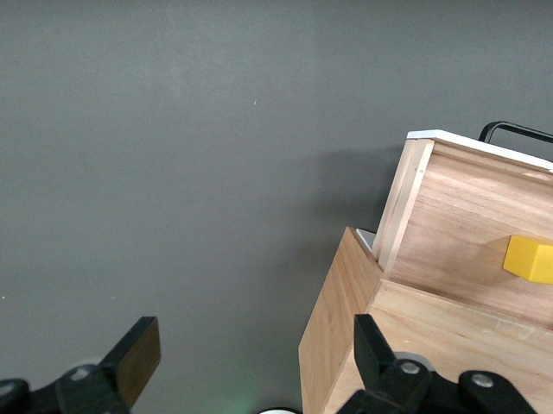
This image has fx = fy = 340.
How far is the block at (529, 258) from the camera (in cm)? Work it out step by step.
Real span: about 5.4 cm
Edge pixels: (527, 279), (532, 237)
Span in the image = sqrt((532 - 527)^2 + (279 - 237)^2) = 42 px
Depth = focal length * real span / span in the image = 340 * 5.4 / 42 = 43.7 cm
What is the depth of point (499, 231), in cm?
45.6
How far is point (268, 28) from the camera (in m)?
0.494
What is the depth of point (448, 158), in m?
0.423
